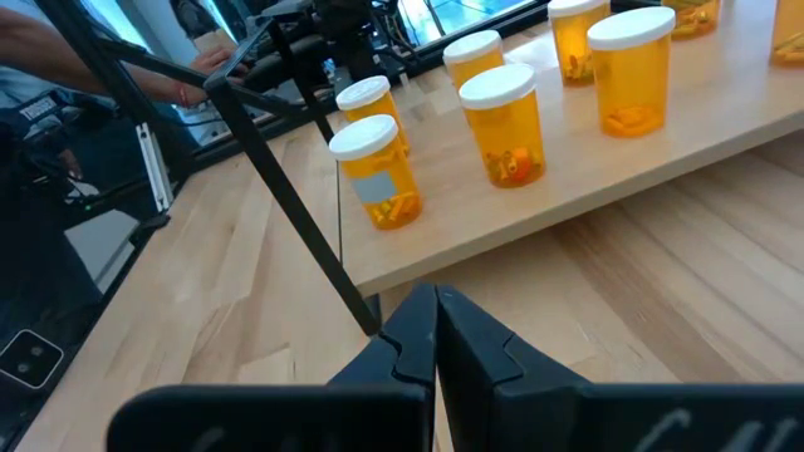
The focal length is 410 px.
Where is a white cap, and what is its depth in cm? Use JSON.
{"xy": [500, 86], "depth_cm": 24.0}
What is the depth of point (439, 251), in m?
0.251
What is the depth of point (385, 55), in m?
0.687
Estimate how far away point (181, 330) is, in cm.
36.7
